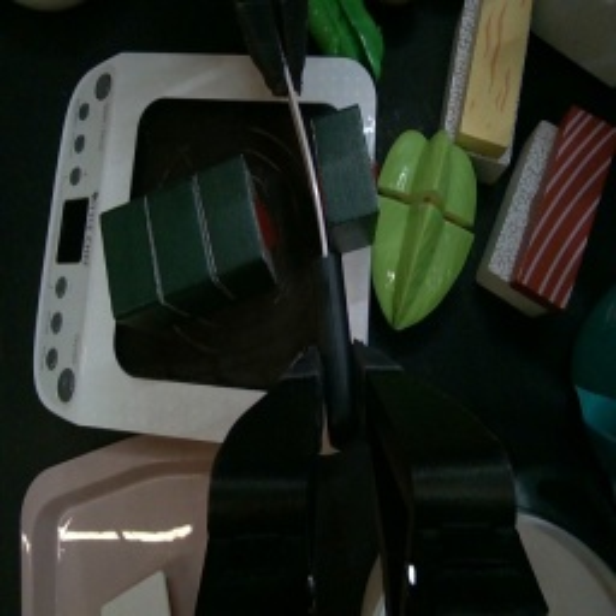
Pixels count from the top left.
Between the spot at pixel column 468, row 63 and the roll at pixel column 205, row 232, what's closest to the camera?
the roll at pixel column 205, row 232

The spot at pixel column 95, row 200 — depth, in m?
0.196 meters

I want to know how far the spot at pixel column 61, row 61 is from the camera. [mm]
249 millimeters

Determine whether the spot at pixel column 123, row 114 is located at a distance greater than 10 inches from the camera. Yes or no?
no

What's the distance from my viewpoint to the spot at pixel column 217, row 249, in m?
0.150 meters

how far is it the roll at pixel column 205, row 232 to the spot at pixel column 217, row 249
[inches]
0.3 inches

